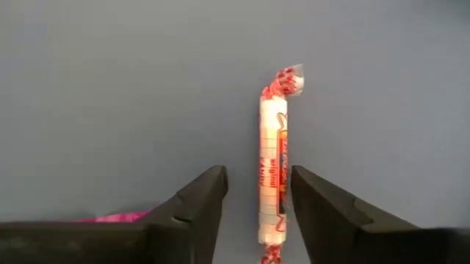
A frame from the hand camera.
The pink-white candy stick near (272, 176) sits 1.8 centimeters from the gripper's fingertips.
